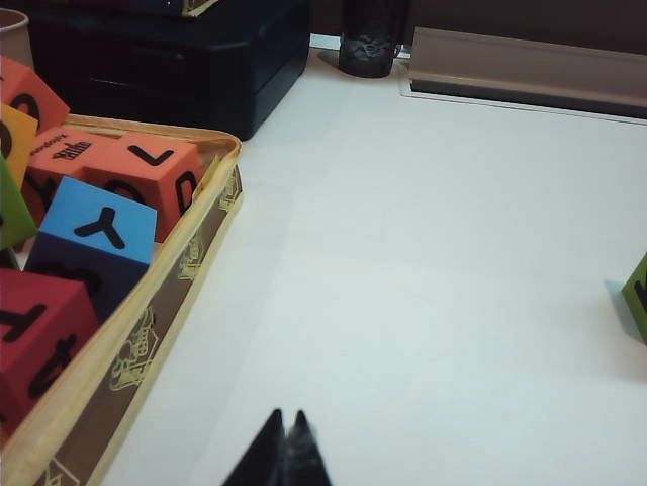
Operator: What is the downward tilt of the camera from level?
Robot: 38°
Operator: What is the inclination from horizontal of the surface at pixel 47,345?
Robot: 87°
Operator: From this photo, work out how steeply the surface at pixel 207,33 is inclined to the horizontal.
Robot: 2°
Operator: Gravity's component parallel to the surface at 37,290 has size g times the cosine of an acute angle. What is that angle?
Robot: 85°
